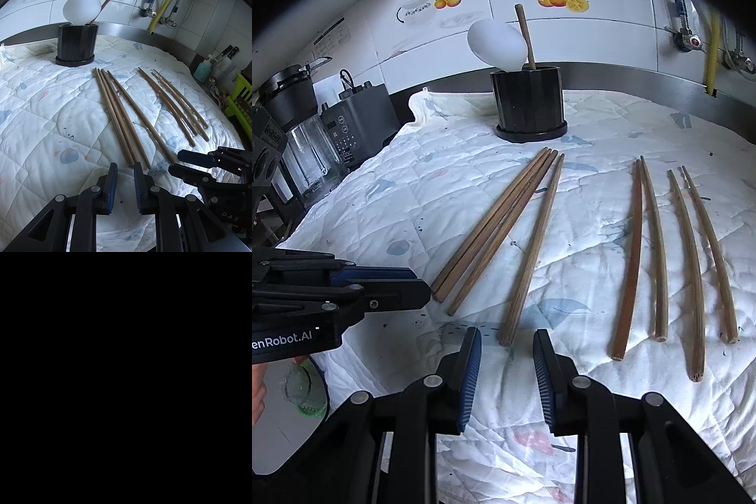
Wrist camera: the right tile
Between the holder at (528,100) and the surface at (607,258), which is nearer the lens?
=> The surface at (607,258) is closest.
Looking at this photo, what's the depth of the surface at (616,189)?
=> Depth: 21.7 cm.
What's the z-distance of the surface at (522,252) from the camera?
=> 17.8 cm or so.
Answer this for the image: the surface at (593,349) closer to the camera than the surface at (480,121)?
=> yes
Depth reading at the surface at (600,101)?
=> I'd estimate 39.4 cm.
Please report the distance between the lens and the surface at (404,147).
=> Depth: 42.3 cm.
